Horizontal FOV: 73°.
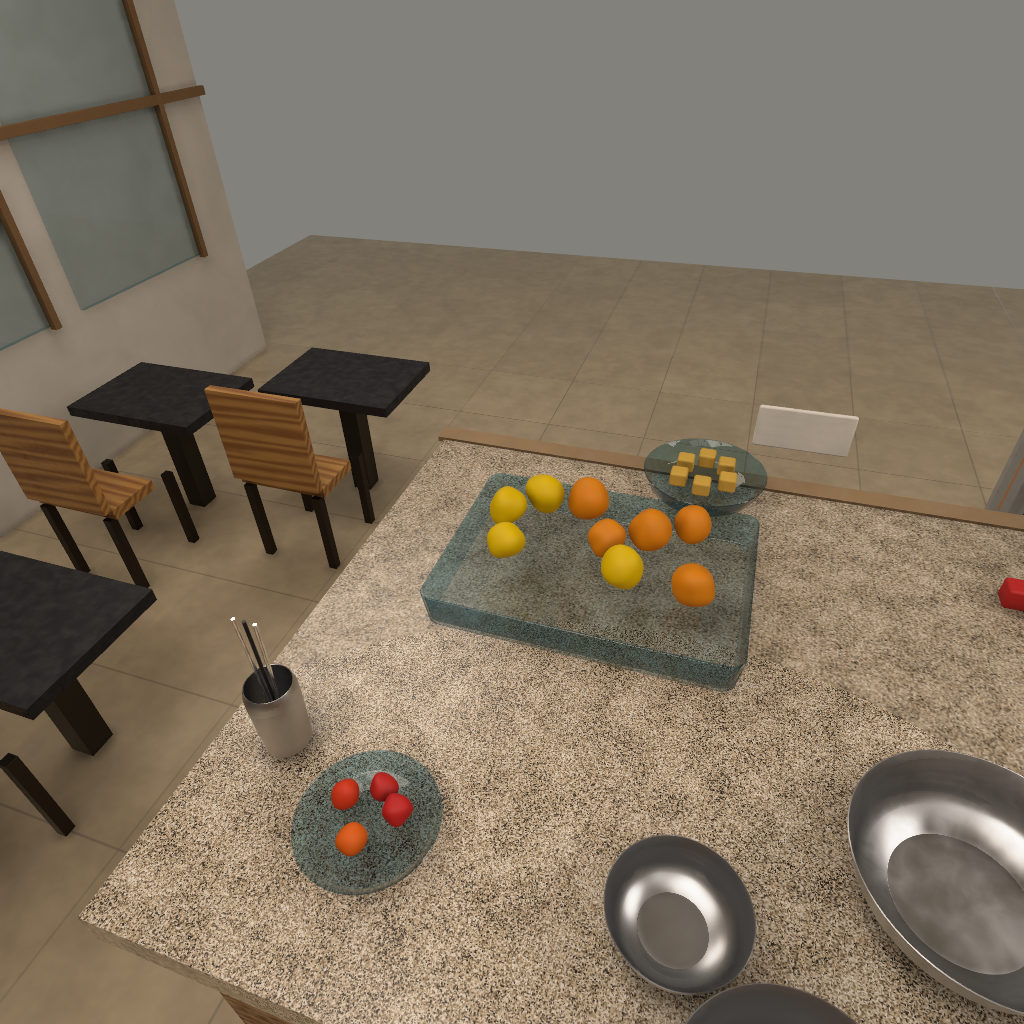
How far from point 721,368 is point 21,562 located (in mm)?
4192

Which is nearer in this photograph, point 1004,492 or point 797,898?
point 797,898

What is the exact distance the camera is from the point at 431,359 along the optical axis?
201.68 inches

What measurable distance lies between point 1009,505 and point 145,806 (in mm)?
3378

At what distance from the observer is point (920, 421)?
4.232 meters

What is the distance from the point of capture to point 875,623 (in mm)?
1709

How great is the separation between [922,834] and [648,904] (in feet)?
1.756

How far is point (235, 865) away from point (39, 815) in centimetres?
161.6

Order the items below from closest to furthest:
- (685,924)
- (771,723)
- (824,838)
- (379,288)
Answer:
(685,924) → (824,838) → (771,723) → (379,288)

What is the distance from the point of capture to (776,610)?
1753mm

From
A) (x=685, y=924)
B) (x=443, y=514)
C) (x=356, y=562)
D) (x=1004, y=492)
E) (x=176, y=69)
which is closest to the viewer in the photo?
(x=685, y=924)

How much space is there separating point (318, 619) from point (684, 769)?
95.8 centimetres

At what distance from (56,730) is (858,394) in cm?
470.7

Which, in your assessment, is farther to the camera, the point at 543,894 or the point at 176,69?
the point at 176,69

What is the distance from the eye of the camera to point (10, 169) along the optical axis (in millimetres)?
3330

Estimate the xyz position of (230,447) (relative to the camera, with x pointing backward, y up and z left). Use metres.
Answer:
(-3.031, 0.283, 1.234)

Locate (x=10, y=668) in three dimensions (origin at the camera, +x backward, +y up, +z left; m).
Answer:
(-2.044, -0.462, 1.482)

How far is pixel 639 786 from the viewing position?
4.556 feet

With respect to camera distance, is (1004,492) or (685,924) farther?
(1004,492)

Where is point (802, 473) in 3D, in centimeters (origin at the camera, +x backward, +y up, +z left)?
(-384.2, 21.4, -161.4)

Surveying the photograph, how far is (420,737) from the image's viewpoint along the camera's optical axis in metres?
1.493

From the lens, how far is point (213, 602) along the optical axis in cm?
318.5

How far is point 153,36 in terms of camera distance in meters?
3.942
